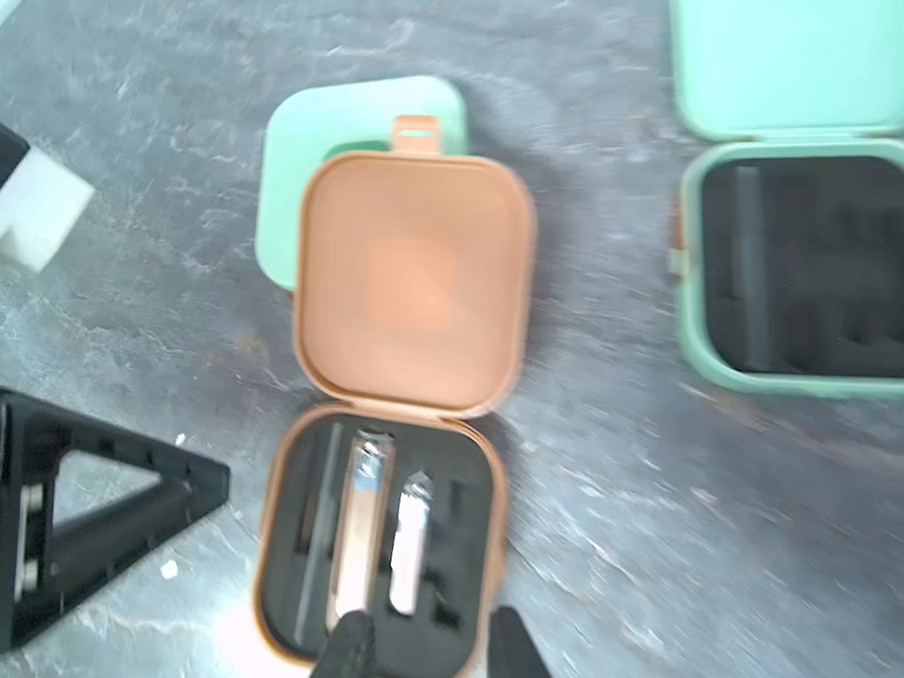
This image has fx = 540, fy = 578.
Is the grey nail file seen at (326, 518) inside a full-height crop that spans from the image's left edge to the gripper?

yes

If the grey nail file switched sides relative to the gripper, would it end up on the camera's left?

no

